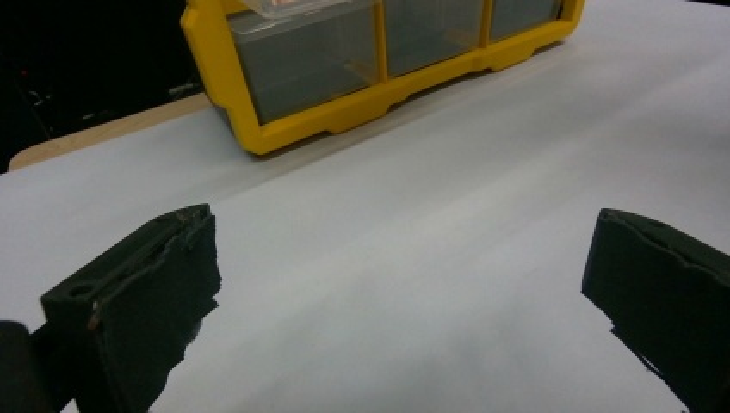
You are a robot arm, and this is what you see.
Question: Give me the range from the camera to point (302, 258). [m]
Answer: 0.222

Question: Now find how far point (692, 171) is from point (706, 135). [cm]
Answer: 5.4

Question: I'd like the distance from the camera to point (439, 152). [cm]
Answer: 29.0

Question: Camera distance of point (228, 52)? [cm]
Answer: 24.1

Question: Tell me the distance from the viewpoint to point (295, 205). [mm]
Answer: 258

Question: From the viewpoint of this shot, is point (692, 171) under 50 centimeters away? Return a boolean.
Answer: True

